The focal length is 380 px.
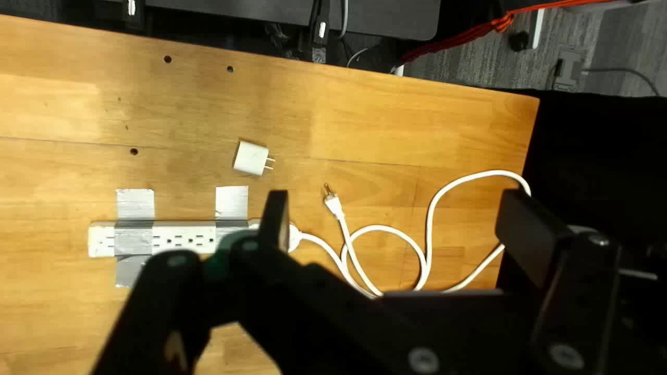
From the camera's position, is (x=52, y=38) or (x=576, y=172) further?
(x=576, y=172)

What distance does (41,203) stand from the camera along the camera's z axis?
510 millimetres

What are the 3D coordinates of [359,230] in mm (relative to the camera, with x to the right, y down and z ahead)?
(42, 70, 653)

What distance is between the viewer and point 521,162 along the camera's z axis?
0.718 m

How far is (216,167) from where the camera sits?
563 mm

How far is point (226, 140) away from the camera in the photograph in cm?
55.8

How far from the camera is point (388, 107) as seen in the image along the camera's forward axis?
618 millimetres

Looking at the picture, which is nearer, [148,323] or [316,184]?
[148,323]

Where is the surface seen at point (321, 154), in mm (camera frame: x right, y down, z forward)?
(-22, -55, 605)

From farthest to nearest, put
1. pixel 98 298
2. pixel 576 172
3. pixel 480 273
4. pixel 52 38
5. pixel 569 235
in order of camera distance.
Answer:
pixel 480 273
pixel 576 172
pixel 98 298
pixel 52 38
pixel 569 235

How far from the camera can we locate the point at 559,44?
173.0 centimetres

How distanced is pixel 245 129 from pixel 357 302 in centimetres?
51.1

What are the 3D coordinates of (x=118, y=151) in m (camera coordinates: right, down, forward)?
(-0.294, -0.051, 0.519)

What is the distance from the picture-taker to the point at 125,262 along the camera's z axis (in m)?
0.553

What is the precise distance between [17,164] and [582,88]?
2.122 metres

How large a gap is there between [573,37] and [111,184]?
1974 millimetres

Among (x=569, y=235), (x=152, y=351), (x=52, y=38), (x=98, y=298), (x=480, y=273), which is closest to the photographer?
(x=152, y=351)

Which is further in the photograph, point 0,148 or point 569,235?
point 0,148

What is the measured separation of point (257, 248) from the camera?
10.6 cm

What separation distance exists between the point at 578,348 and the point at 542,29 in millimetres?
1978

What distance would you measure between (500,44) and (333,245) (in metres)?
1.419

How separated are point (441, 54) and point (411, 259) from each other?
1.145 metres

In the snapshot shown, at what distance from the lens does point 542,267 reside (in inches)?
5.02
